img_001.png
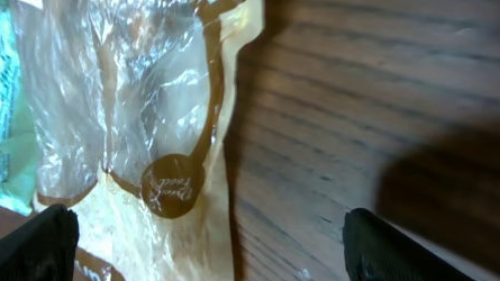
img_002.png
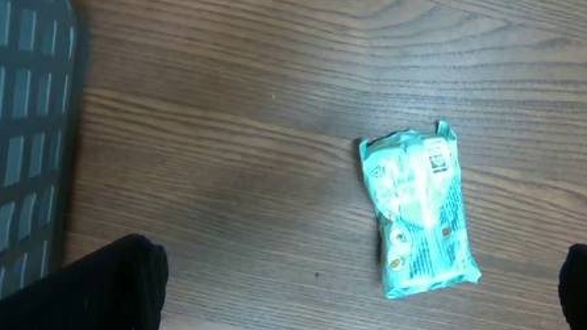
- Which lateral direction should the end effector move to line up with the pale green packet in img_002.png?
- right
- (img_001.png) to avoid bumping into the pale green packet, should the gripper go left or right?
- right
